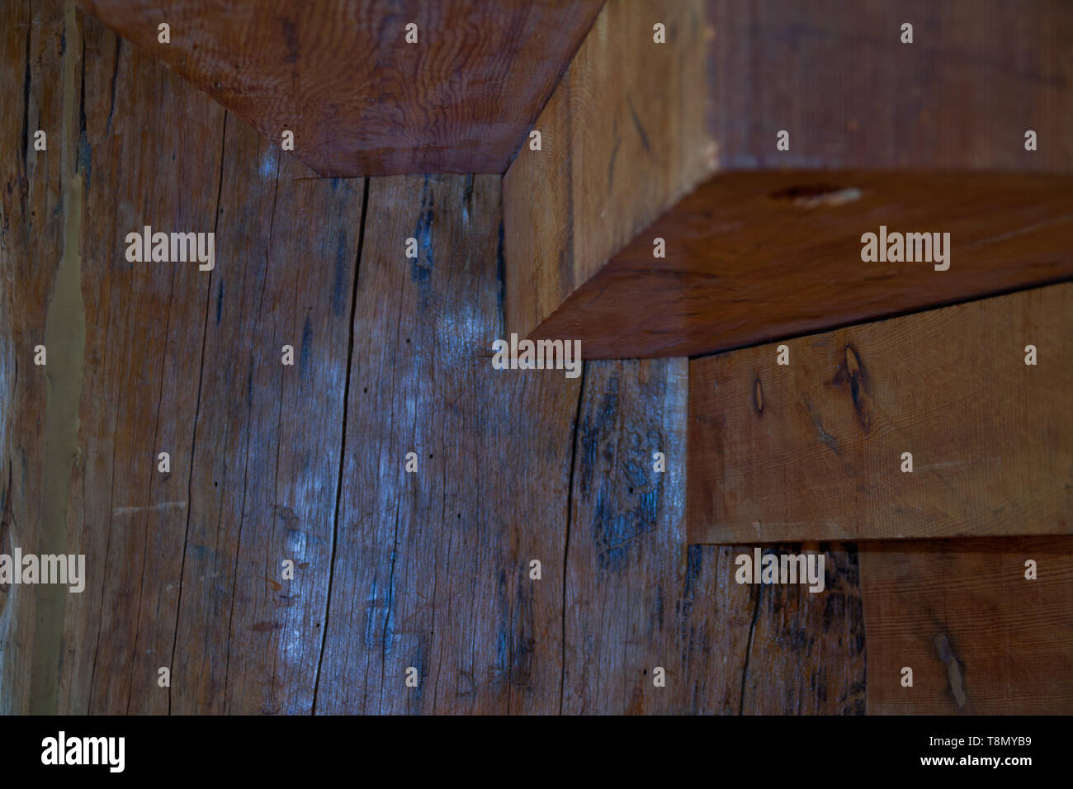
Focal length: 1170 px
(1) What is the distance between the vertical crack in plank seen at 193,431 and the point at 882,117, measured point to point?
Solution: 633 mm or so.
(2) Seen from the camera, which is farther off, the point at 882,117 or the vertical crack in plank seen at 193,431?
Solution: It's the vertical crack in plank seen at 193,431.
(3) What is the distance between the camera and the point at 151,276?
Solution: It's about 984 mm away.
